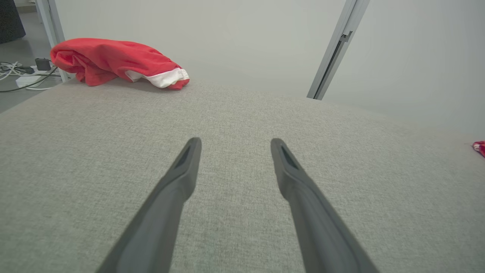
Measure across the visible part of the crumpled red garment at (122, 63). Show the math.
Actual size ≈ 21.5 cm
Edge pixels: (51, 60), (180, 66)
Size in the image = √((180 - 51)² + (66 - 60)²) = 129 px
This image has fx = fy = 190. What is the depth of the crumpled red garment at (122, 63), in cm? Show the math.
Distance from the camera = focal length × actual size / size in the image = 190 × 21.5 / 129 = 31.7 cm
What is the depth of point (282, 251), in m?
0.152
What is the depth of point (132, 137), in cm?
22.6
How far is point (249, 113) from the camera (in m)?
0.313
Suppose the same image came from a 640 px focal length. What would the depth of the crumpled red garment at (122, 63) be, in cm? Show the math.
Distance from the camera = focal length × actual size / size in the image = 640 × 21.5 / 129 = 106.7 cm
